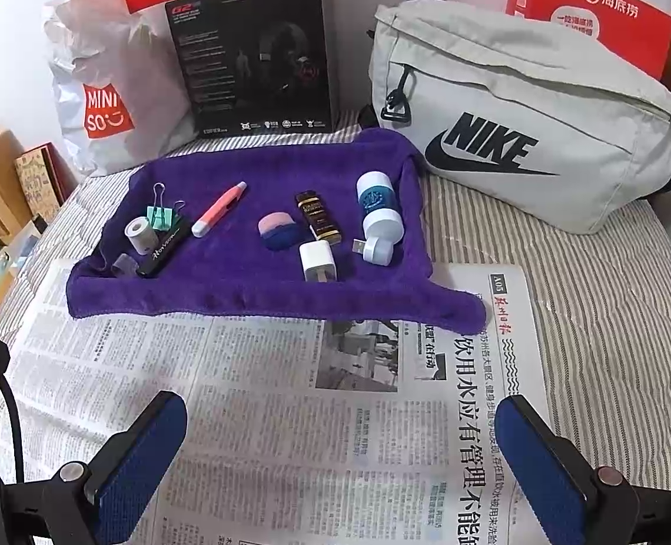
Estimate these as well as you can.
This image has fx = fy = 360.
Could you estimate how far the newspaper at (x=275, y=421) is from the camera, in metres? 0.241 metres.
Could you estimate how far the grey Nike bag at (x=522, y=121) is from the camera, in metres? 0.298 metres.
Could you estimate how far the white-blue bottle at (x=378, y=202) is from the camera, in metres? 0.323 metres.
Could you estimate how far the white charger at (x=318, y=261) is from the camera, in metres? 0.294 metres.
Could you estimate how far the pink pen at (x=219, y=209) is from the camera, in metres? 0.376 metres.
Could you estimate how far the purple towel at (x=240, y=285) is from the camera, in metres? 0.277 metres.
I'd like the distance from the camera to the spot at (x=86, y=271). I need it in metres. 0.309 metres.
